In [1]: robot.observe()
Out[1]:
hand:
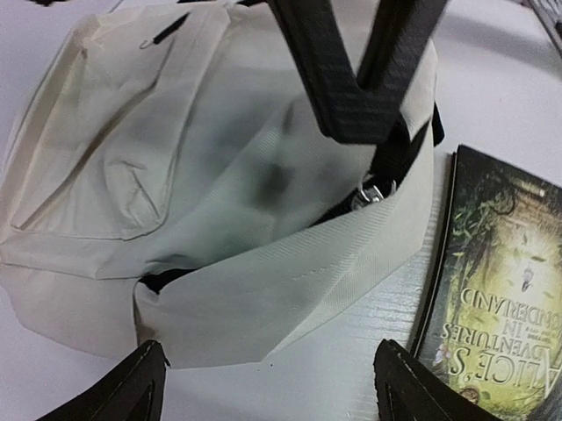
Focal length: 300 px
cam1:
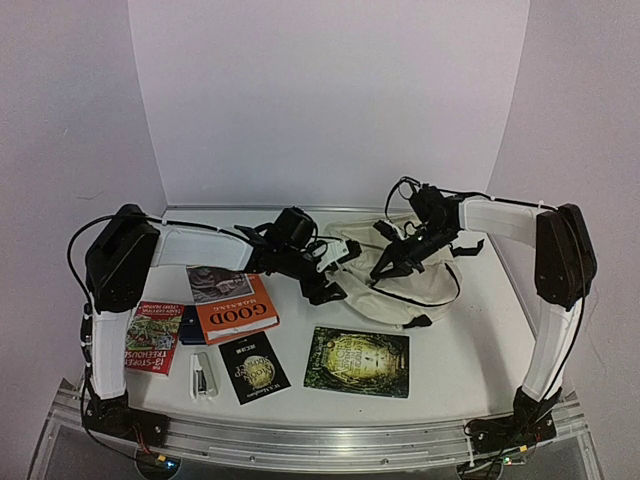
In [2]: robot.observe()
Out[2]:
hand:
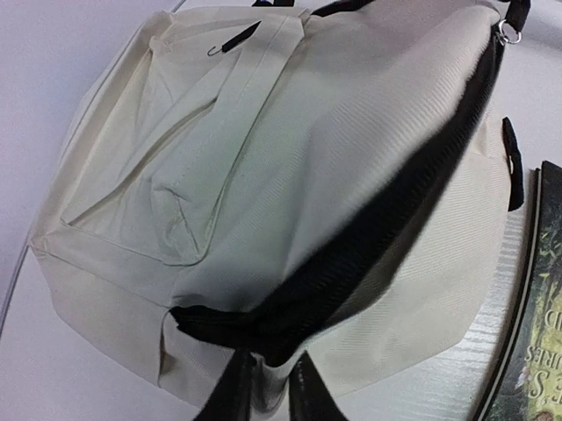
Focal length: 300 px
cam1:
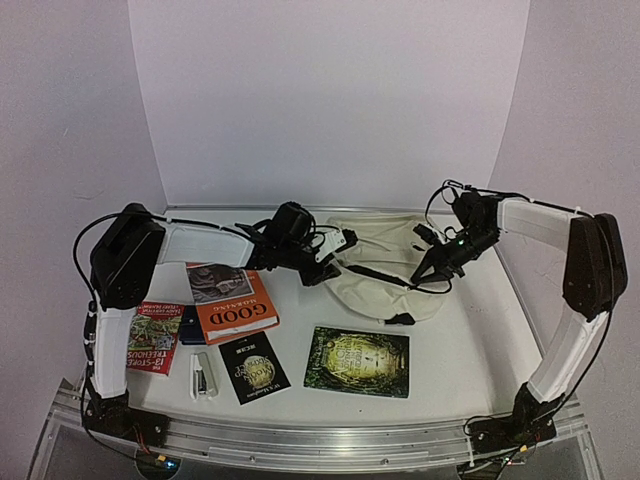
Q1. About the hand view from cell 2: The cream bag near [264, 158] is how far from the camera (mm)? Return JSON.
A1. {"answer_mm": 182}

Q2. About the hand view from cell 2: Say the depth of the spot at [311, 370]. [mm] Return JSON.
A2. {"answer_mm": 75}

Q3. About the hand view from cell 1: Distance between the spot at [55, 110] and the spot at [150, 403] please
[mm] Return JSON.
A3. {"answer_mm": 302}

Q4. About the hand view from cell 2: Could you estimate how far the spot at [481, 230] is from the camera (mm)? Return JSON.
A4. {"answer_mm": 133}

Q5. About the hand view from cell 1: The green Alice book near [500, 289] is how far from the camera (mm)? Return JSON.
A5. {"answer_mm": 152}

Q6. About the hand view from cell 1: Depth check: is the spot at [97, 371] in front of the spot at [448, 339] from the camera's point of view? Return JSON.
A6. {"answer": false}

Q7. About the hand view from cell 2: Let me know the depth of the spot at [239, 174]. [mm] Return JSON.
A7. {"answer_mm": 185}

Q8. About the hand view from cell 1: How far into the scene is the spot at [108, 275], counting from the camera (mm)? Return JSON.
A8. {"answer_mm": 177}

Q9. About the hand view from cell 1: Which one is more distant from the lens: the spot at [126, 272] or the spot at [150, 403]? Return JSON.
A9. {"answer": "spot at [126, 272]"}

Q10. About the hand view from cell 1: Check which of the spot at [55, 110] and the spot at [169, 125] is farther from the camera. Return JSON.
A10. {"answer": "spot at [55, 110]"}

